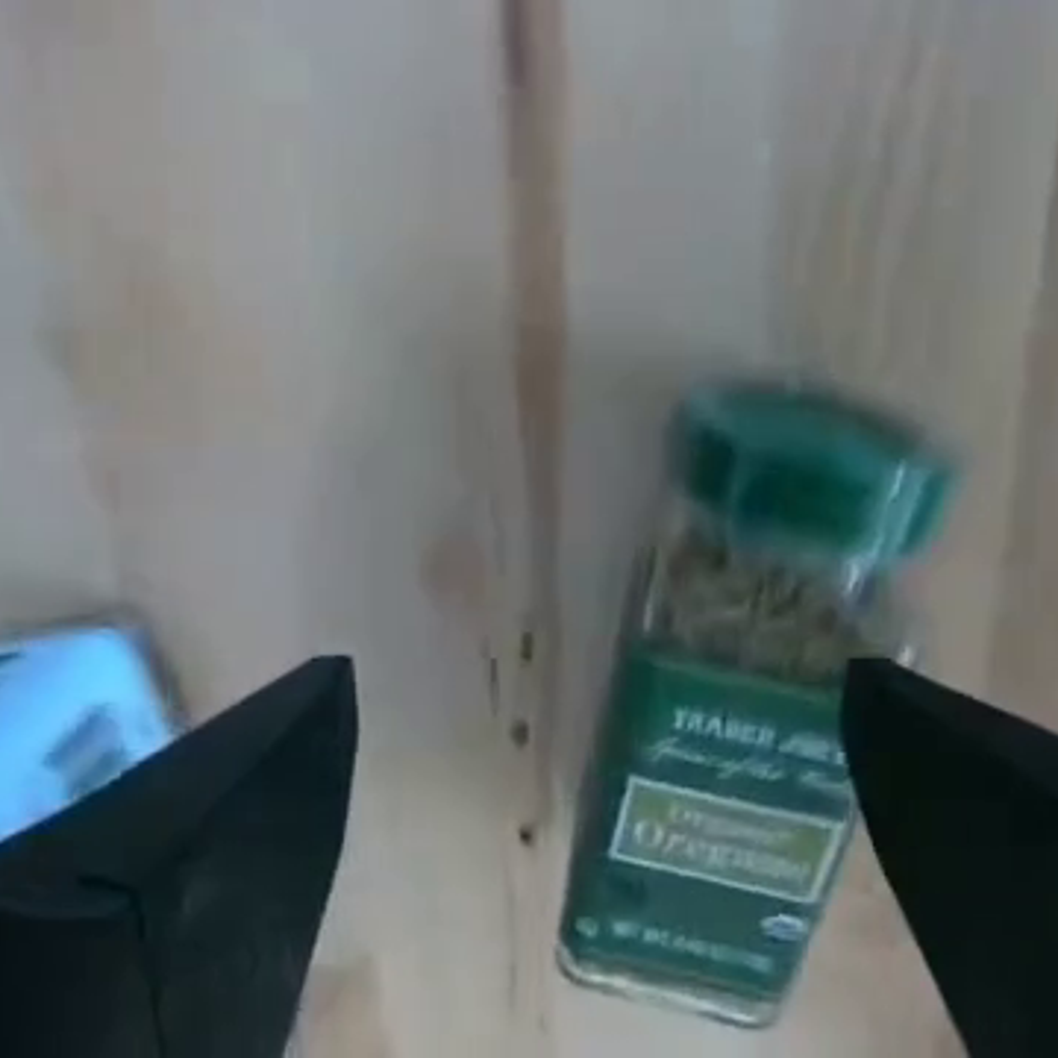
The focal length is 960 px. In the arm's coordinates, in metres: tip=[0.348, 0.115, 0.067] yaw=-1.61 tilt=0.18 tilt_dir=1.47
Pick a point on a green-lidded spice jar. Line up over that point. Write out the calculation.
Green-lidded spice jar: pixel (806, 501)
Where the gripper would land: (631, 568)
Error right in the picture ≈ 0.024 m
Error up in the picture ≈ 0.014 m
Picture right, in the arm's axes = (cos(yaw), sin(yaw)) = (cos(-1.61), sin(-1.61)) = (-0.039, -0.999)
Picture up, in the arm's axes = (-sin(yaw), cos(yaw)) = (0.999, -0.039)
Move = error right × picture right + error up × picture up = 0.024 × (-0.039, -0.999) + 0.014 × (0.999, -0.039) = (0.013, -0.025) m
Goal = tip + move = (0.348, 0.115) + (0.013, -0.025) = (0.361, 0.090) m
Length of the move = √(0.013² + (-0.025)²) = 0.028 m
Lined up before moving (within 0.02 m)? 0.028 ≥ 0.02, so no
